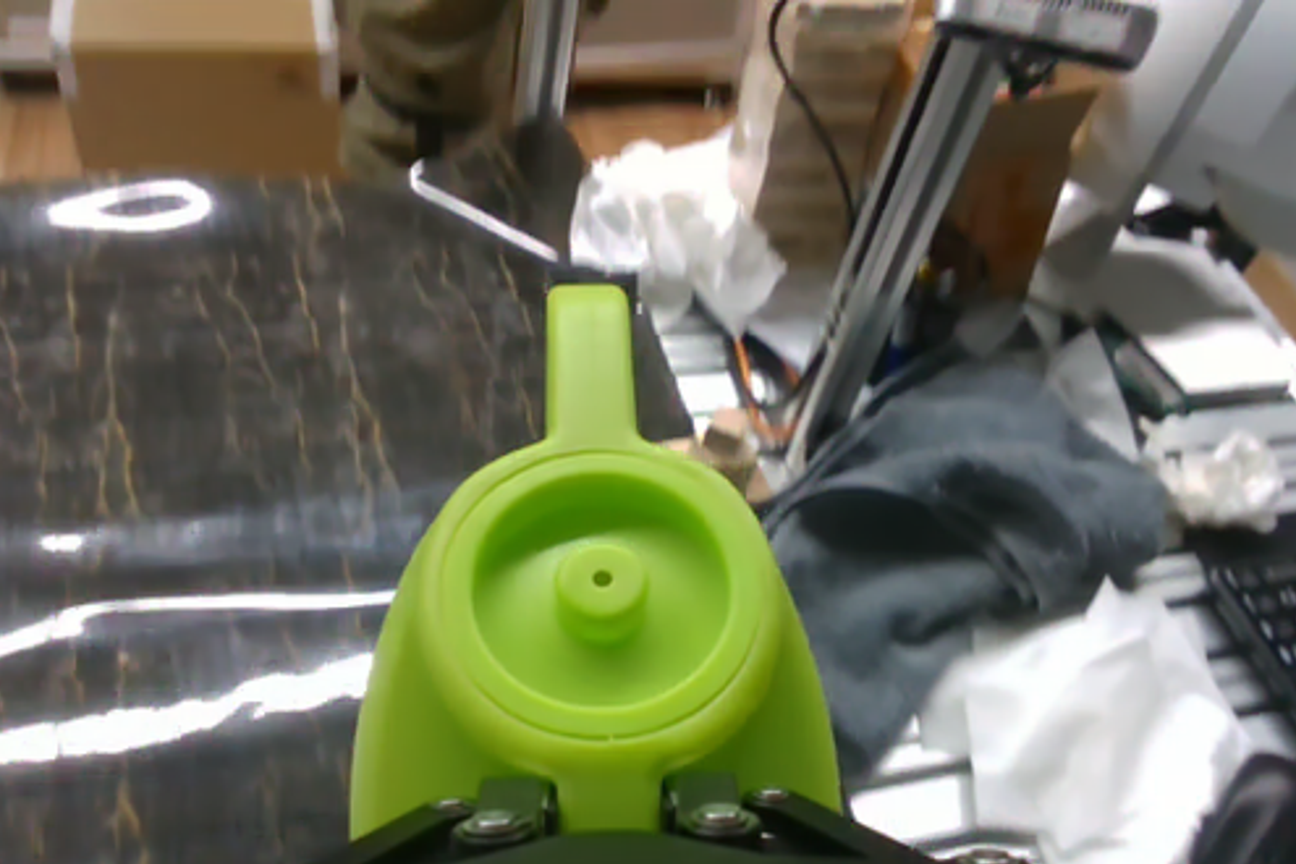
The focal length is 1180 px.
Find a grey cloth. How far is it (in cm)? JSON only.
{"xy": [967, 511], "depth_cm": 70.6}
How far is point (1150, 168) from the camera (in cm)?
84.2
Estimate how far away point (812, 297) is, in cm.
89.0
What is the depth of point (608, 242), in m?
0.866
